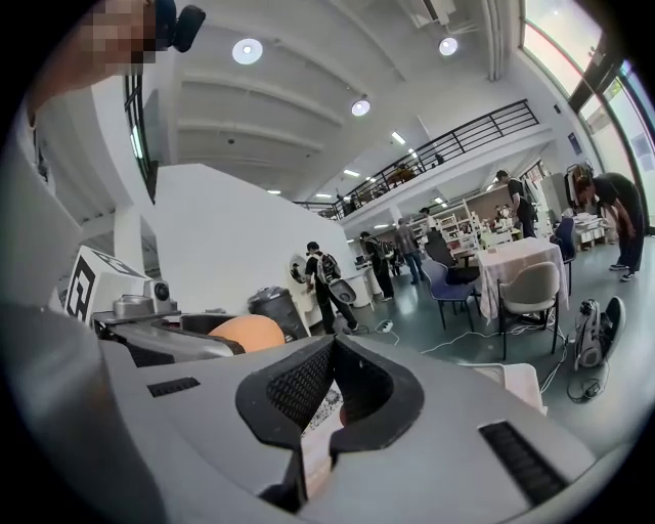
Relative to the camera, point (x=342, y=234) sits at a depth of 4.143m.
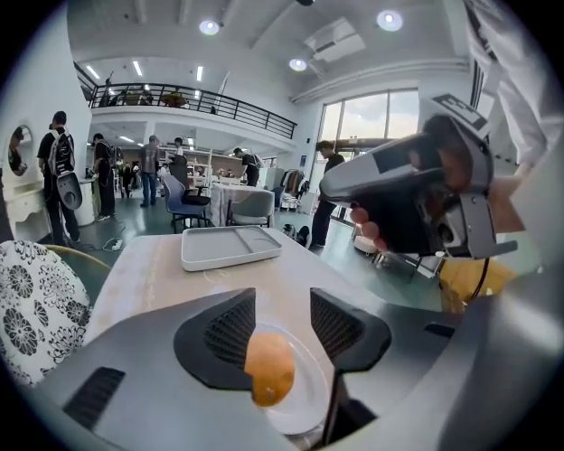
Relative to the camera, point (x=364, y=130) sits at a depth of 3.194m.
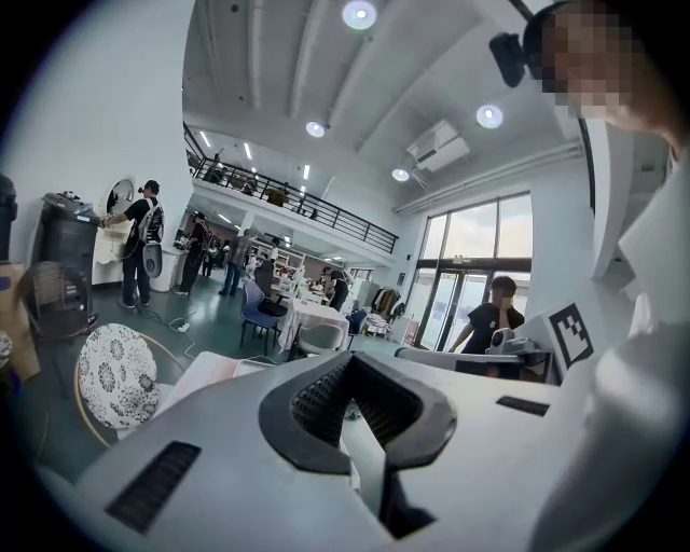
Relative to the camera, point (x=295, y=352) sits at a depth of 1.634m.
